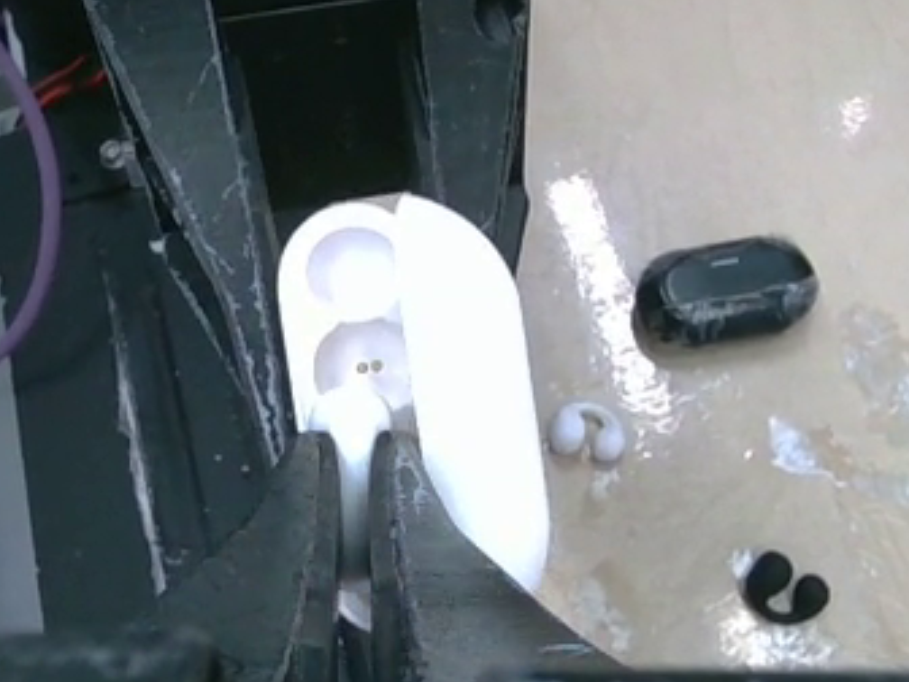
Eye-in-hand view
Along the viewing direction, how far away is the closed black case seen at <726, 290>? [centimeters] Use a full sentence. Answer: The distance between the lens and the closed black case seen at <726, 290> is 39.5cm.
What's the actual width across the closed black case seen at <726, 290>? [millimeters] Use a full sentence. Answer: The width of the closed black case seen at <726, 290> is 36mm.
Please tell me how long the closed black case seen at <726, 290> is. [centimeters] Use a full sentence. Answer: Tip to tip, the closed black case seen at <726, 290> measures about 6.7cm.
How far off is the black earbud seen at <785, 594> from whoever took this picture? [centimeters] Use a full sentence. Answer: The black earbud seen at <785, 594> is at a depth of 37.6cm.
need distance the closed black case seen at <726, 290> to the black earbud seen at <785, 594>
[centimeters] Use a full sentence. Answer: Measured in 3D, the distance from the closed black case seen at <726, 290> to the black earbud seen at <785, 594> is 11.1cm.
